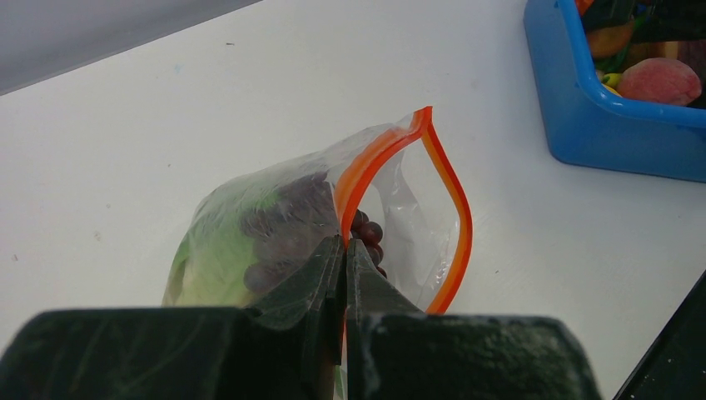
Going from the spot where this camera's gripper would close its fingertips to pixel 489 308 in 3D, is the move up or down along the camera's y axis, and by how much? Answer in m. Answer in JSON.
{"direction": "down", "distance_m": 0.087}

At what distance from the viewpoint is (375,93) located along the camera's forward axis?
1.643 feet

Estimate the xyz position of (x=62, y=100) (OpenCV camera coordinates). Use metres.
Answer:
(-0.380, -0.133, 0.459)

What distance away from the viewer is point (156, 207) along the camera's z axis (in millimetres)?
392

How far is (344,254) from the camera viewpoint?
4.86 inches

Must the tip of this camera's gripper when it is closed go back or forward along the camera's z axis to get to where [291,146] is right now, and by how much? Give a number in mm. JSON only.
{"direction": "forward", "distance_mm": 296}

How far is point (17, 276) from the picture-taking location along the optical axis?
344mm

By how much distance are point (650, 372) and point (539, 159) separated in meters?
0.252

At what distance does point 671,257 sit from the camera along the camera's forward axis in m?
0.402

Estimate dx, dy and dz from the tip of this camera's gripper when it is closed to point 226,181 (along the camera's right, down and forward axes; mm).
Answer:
(-147, -43, 266)

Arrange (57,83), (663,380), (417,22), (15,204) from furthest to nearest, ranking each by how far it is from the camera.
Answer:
(417,22) → (57,83) → (15,204) → (663,380)

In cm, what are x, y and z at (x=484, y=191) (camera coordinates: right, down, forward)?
(15.0, -1.6, 43.0)

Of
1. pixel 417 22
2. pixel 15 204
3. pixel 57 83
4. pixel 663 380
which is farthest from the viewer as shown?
pixel 417 22

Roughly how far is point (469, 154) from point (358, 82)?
0.187 meters

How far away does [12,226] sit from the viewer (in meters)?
0.369

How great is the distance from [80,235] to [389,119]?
1.229 feet

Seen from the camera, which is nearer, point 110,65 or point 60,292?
point 60,292

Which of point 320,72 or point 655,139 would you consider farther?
point 320,72

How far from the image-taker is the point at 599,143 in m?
0.405

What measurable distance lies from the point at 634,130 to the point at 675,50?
20.9 centimetres

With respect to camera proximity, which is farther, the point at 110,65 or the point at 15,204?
the point at 110,65

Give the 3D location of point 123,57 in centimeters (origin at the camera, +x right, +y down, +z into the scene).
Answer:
(-33.2, -20.8, 50.6)

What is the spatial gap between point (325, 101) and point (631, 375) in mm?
450

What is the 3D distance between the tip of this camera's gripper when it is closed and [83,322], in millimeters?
118

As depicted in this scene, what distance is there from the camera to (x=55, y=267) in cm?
35.1

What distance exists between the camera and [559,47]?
0.436m

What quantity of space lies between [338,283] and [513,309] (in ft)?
1.025
